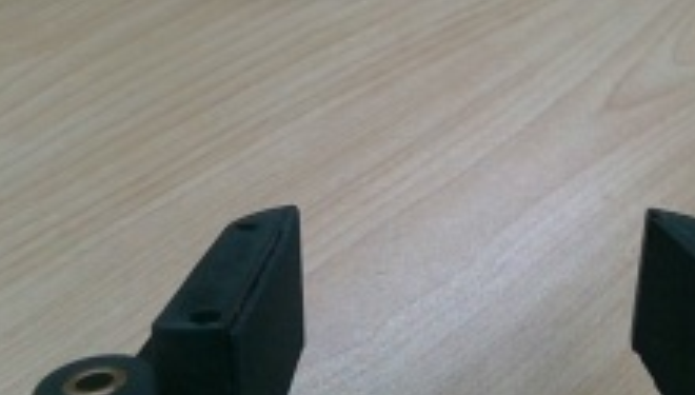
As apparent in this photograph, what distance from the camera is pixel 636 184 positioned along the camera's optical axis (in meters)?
0.172

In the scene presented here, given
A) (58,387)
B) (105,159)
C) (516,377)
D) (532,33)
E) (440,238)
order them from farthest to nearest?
1. (532,33)
2. (105,159)
3. (440,238)
4. (516,377)
5. (58,387)

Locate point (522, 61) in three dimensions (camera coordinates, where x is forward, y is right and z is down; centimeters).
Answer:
(20.6, 5.4, -4.1)

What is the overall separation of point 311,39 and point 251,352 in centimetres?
15.6

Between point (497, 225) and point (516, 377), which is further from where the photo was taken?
point (497, 225)

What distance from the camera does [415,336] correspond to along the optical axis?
5.85 inches

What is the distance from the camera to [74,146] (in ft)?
0.631

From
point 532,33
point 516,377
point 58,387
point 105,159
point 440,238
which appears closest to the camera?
point 58,387

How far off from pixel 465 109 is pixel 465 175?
0.083 feet

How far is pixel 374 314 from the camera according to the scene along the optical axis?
0.501 ft

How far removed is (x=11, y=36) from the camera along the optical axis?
8.89 inches

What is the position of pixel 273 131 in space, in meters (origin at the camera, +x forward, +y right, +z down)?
(0.192, -0.020, -0.018)

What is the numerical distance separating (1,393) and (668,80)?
191 millimetres

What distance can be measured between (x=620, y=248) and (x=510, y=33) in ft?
0.283

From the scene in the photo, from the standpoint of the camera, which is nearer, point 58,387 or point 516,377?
point 58,387

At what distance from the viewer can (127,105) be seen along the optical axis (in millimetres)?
202

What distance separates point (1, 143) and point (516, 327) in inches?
5.74

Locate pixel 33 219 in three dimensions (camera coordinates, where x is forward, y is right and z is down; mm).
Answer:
(176, -78, 6)

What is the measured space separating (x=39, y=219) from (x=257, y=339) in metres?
0.118

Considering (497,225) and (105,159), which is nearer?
(497,225)

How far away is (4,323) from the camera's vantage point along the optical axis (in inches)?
6.18

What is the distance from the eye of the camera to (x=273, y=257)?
0.089 meters

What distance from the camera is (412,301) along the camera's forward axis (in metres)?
0.155
